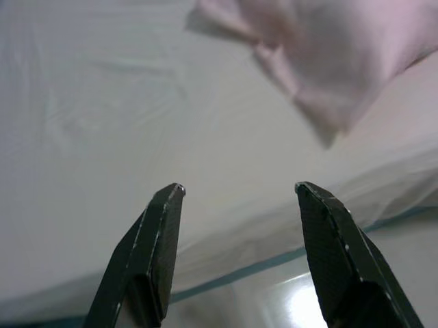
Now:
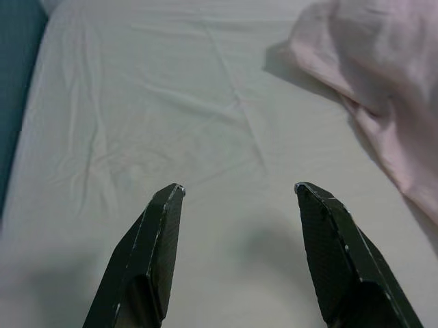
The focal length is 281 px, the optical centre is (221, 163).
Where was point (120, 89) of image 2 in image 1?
[66, 64]
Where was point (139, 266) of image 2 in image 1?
on the gripper
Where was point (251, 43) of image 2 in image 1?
[176, 11]
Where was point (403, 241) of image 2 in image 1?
[292, 133]
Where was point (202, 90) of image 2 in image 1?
[135, 53]
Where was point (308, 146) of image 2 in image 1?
[220, 79]
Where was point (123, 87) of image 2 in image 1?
[69, 62]
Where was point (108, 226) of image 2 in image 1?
[61, 164]
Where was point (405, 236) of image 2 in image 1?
[293, 129]
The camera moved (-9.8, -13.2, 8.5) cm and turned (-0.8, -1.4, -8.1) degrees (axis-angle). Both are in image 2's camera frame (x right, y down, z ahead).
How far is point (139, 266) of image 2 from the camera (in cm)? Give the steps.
In image 1: it moves with the camera, so can't triangulate
Depth by eye ≈ 6.8 cm
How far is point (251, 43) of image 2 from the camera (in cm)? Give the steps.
In image 1: (176, 11)
Lens distortion: small
With the camera's turn undone = (176, 11) rotated by (0.8, 1.4, 8.1) degrees = (205, 2)
Disparity in x = 205 − 251 = -46 px
Pixels from centre = 205 − 221 = -16 px
Depth = (focal length × move right − pixels from centre × move ahead) ÷ disparity = (281 × (-9.8) − (-16) × 8.5) ÷ (-46) = (-2753.8 − (-136)) ÷ (-46) = -2617.8 ÷ (-46) = 56.9 cm
